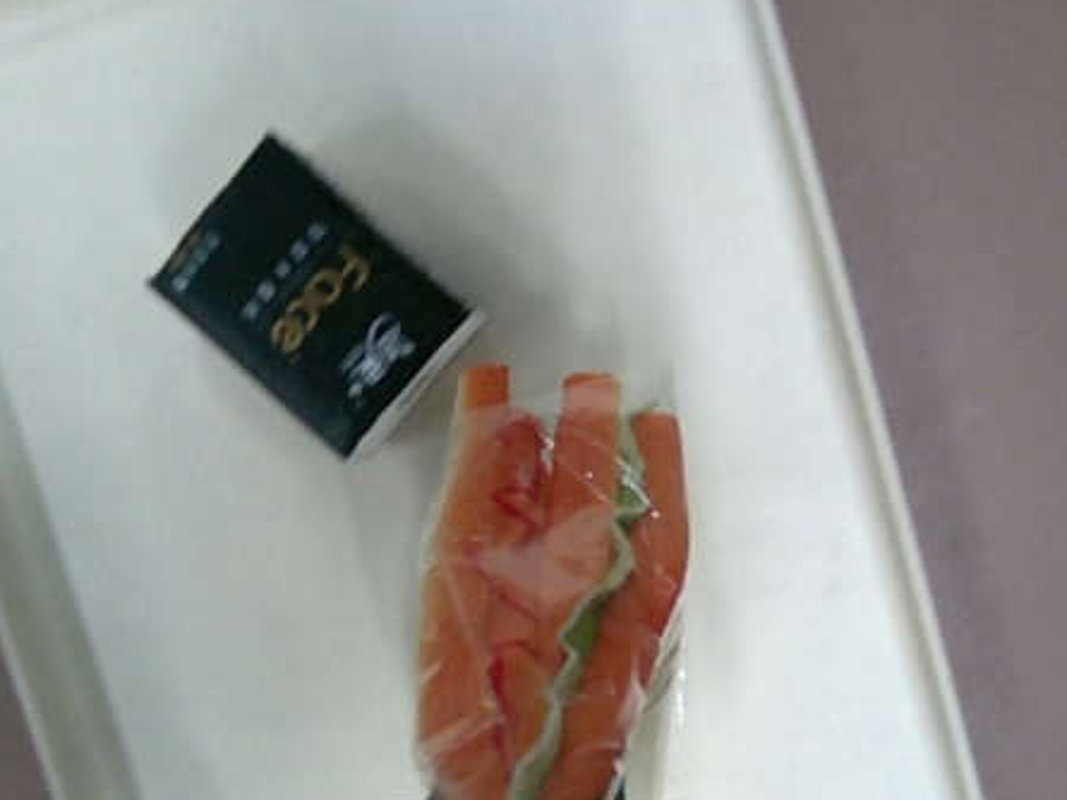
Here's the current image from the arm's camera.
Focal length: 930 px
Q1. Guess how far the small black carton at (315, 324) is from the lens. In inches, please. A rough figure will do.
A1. 10 inches

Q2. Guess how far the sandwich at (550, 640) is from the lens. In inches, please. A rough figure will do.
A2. 5 inches

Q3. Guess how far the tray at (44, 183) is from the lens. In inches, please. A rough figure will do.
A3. 11 inches

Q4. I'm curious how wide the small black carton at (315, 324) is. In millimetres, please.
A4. 51 millimetres

